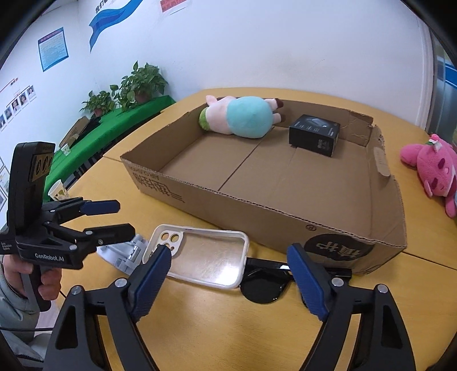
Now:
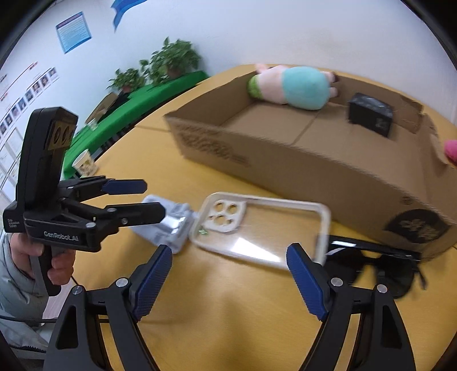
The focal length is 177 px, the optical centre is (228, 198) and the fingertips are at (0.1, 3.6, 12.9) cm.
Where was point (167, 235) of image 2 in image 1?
[124, 260]
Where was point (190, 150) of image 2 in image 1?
[143, 186]
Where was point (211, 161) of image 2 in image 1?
[159, 196]
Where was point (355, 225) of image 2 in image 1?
[278, 248]
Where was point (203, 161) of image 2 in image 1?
[154, 196]
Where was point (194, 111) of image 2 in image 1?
[146, 151]
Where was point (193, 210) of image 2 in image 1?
[145, 239]
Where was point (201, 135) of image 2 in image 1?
[147, 176]
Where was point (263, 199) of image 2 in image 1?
[196, 229]
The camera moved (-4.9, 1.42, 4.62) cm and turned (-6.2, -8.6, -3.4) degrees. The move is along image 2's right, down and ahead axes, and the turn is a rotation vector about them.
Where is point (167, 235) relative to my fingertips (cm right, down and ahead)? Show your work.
Match in image 1: (124, 260)
Lens distortion: too large to triangulate
Depth ~ 20.0 cm
Right of the camera ~ -7.3 cm
Down from the camera ~ 4.3 cm
From the fingertips = (right, down, depth) - fingertips = (-7.3, 4.3, 20.0) - (0.1, 3.6, 12.9) = (-7.4, 0.7, 7.1) cm
Between the fingers? no
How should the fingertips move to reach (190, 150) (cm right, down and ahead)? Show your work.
Match in image 1: (143, 186)
Lens distortion: too large to triangulate
Depth ~ 27.8 cm
Right of the camera ~ -6.2 cm
Down from the camera ~ -8.0 cm
From the fingertips = (right, down, depth) - fingertips = (-6.2, -8.0, 27.8) - (0.1, 3.6, 12.9) = (-6.3, -11.6, 14.9) cm
Between the fingers? no
